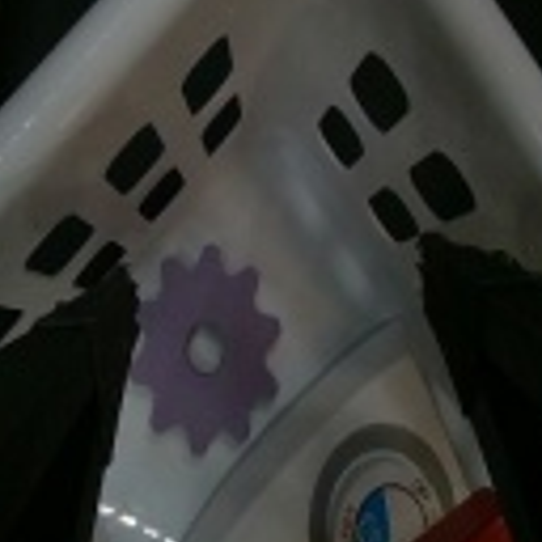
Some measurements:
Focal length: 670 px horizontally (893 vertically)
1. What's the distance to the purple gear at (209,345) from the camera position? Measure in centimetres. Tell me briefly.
Roughly 23.3 cm.
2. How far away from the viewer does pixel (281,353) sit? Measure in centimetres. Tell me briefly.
The camera is 23.4 cm from pixel (281,353).
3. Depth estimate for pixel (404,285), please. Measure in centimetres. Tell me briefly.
I'd estimate 22.7 cm.
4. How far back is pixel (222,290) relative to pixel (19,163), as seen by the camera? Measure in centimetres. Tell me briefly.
Looks like 9.6 cm.
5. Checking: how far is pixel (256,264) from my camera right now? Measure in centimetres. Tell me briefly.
It's roughly 23.6 cm from the lens.
